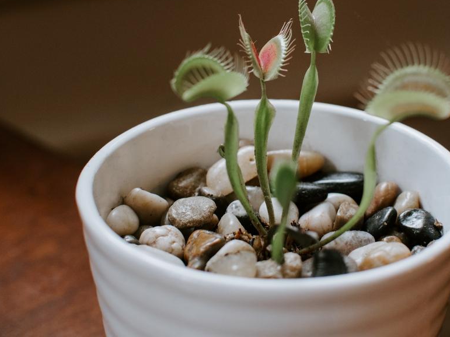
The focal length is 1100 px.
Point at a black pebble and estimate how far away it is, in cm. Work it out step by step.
Location: (342, 183)
Opposite edges: (312, 180), (362, 187)
Size in the image = sqrt((362 - 312)^2 + (187 - 180)^2) = 50 px
Physical size: about 1.5 cm
Distance = focal length * physical size / size in the image = 1100 * 1.5 / 50 = 33.0 cm
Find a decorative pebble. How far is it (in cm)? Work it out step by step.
Location: (383, 255)
Opposite edges: (358, 265), (407, 248)
Size in the image = sqrt((407 - 358)^2 + (265 - 248)^2) = 52 px
Physical size: about 1.4 cm
Distance = focal length * physical size / size in the image = 1100 * 1.4 / 52 = 29.6 cm
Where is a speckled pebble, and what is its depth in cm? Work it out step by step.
Location: (348, 241)
Opposite edges: (322, 246), (374, 238)
Size in the image = sqrt((374 - 322)^2 + (246 - 238)^2) = 53 px
Physical size: about 1.5 cm
Distance = focal length * physical size / size in the image = 1100 * 1.5 / 53 = 31.1 cm
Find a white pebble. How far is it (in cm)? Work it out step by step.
Location: (234, 260)
Opposite edges: (205, 266), (255, 257)
Size in the image = sqrt((255 - 205)^2 + (266 - 257)^2) = 51 px
Physical size: about 1.3 cm
Distance = focal length * physical size / size in the image = 1100 * 1.3 / 51 = 28.0 cm
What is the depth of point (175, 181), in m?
0.335
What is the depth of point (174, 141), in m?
0.332
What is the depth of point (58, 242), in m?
0.431
